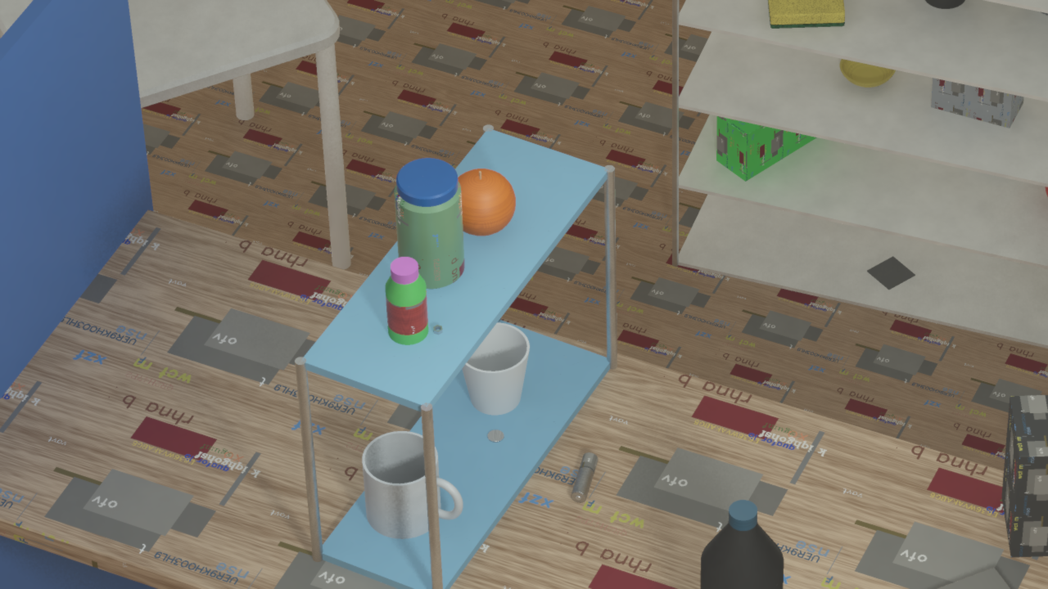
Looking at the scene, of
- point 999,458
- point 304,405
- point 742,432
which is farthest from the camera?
point 999,458

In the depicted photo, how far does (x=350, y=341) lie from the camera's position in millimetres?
4398

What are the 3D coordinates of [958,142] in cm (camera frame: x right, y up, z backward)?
(61.5, 21.5, -571.5)

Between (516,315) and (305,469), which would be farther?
(516,315)

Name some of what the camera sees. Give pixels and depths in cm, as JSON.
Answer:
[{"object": "mug", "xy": [401, 486], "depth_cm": 453.9}, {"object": "cup", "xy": [498, 370], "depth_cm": 467.5}]

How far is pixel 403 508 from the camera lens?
4564 mm

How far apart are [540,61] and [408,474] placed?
1.812 meters

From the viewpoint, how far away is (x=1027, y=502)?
4506 mm

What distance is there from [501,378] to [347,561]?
0.952 feet

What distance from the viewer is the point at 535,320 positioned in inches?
233.48

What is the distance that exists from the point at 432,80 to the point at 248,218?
1.362 ft

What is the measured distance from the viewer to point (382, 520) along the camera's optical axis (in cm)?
458.6

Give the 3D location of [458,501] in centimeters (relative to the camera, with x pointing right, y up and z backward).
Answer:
(-7.5, -23.5, -456.0)

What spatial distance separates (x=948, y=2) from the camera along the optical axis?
5.676m

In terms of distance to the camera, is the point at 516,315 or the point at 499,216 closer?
the point at 499,216

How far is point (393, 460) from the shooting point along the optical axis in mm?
4628

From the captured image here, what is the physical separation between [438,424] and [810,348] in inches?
49.49

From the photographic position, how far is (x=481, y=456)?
15.387 ft
